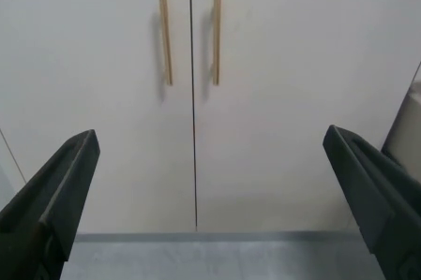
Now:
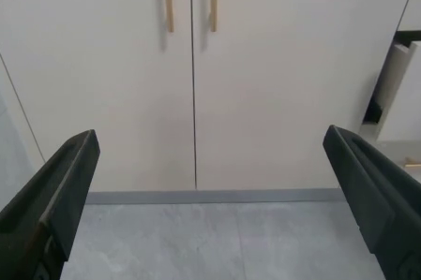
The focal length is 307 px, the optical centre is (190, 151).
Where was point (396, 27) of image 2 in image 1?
[412, 77]
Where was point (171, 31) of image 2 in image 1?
[170, 84]
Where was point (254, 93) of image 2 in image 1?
[259, 142]
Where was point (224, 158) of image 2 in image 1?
[226, 203]
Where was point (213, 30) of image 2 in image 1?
[215, 83]
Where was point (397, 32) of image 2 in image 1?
[413, 82]
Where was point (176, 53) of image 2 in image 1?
[176, 104]
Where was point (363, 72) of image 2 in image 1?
[375, 122]
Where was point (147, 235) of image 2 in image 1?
[145, 278]
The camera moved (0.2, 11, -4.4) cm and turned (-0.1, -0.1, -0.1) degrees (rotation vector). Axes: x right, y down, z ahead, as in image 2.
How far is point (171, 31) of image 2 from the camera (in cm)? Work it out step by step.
In image 1: (170, 84)
Lens distortion: small
Without the rotation = (170, 84) rotated by (0.1, 0.1, 0.1) degrees = (171, 83)
Shift in y = 83 - 31 = 52 px
Pixels from centre = 83 - 151 = -68 px
Depth = (focal length * move down - pixels from centre * move ahead) / shift = (307 * 11 - (-68) * (-4.4)) / 52 = (3377 - 299.2) / 52 = 3077.8 / 52 = 59.2 cm
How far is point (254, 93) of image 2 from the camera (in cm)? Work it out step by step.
In image 1: (259, 142)
Lens distortion: small
Without the rotation = (259, 142) rotated by (0.1, 0.1, 0.1) degrees = (260, 142)
Shift in y = 142 - 93 = 49 px
Pixels from centre = 142 - 151 = -9 px
Depth = (focal length * move down - pixels from centre * move ahead) / shift = (307 * 11 - (-9) * (-4.4)) / 49 = (3377 - 39.6) / 49 = 3337.4 / 49 = 68.1 cm
